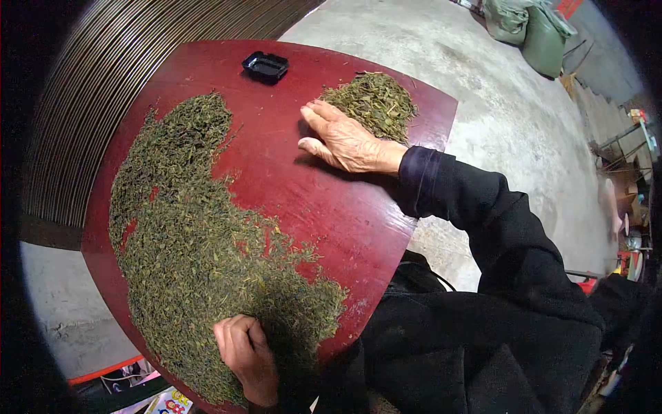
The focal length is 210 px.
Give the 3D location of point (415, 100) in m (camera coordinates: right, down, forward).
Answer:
(0.131, -0.197, 0.328)

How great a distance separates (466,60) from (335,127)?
60.91 inches

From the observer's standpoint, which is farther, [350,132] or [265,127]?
[265,127]

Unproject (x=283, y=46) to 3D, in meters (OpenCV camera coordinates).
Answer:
(-0.131, -0.361, 0.352)

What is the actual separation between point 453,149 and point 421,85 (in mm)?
768

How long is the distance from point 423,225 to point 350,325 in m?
0.682

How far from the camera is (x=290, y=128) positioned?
0.331 m

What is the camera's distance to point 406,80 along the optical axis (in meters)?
0.337

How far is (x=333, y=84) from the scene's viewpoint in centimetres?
33.8

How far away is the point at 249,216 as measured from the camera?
12.01 inches

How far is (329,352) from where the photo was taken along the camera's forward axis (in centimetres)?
27.0

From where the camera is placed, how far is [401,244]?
0.971ft

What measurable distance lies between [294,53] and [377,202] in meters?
0.355

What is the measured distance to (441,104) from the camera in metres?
0.326

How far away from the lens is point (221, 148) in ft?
1.065

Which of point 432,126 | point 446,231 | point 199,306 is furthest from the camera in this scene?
point 446,231

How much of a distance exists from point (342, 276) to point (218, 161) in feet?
0.931

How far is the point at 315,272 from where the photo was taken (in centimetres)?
29.5

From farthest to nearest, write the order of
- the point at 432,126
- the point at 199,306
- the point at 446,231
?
the point at 446,231 > the point at 432,126 > the point at 199,306

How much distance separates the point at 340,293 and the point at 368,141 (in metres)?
0.214

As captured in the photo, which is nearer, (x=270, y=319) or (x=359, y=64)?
(x=270, y=319)

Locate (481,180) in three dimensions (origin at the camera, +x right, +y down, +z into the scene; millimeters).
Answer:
(173, -37, 221)

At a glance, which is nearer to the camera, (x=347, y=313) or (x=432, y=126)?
(x=347, y=313)
